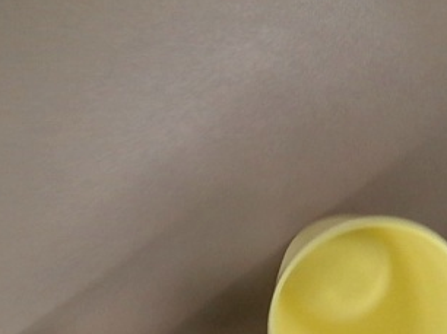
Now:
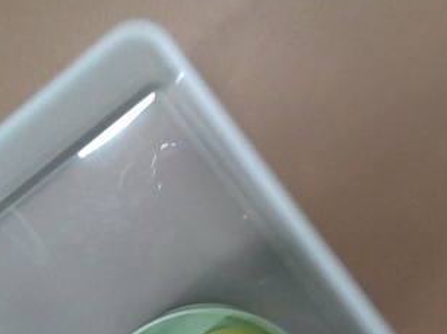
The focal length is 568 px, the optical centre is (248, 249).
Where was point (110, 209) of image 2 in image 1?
out of view
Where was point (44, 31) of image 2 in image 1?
out of view
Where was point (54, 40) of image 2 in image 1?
out of view
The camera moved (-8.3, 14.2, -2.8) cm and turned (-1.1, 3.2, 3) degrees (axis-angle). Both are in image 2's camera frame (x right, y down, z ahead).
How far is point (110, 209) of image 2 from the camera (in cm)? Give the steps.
In image 1: out of view, so can't triangulate
Estimated depth: about 32.3 cm
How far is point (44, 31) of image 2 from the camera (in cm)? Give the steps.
In image 1: out of view, so can't triangulate
Estimated depth: about 30.2 cm
